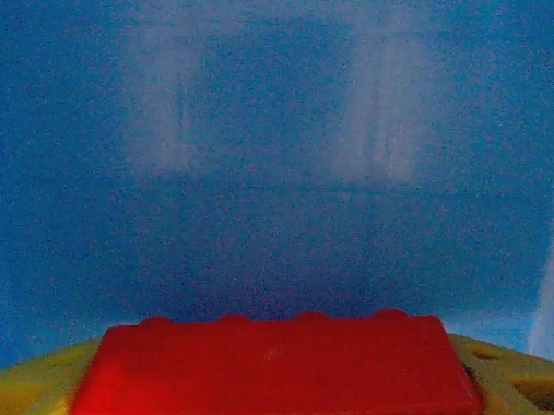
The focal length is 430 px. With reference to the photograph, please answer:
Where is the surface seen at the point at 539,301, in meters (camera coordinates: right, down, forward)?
(0.067, 0.024, 0.110)

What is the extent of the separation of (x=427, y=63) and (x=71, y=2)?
0.254ft

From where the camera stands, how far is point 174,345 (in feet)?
0.25

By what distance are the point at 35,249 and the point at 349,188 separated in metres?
0.08

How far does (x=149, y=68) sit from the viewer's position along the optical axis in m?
0.09

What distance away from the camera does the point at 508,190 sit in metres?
0.10

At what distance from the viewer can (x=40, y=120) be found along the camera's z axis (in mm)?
95

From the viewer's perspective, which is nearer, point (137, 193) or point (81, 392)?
point (81, 392)

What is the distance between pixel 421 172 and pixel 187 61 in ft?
0.19

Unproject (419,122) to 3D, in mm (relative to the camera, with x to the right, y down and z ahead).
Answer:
(32, -19, 97)

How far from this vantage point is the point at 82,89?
0.09 m

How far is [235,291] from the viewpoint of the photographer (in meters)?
0.11

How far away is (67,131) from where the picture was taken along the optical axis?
9.6 cm

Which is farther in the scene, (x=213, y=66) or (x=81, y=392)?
(x=213, y=66)

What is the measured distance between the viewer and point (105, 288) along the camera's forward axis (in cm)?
10.7

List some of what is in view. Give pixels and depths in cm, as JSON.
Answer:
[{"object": "held red brick", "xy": [274, 377], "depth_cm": 6.9}]

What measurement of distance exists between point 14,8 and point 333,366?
0.314 ft
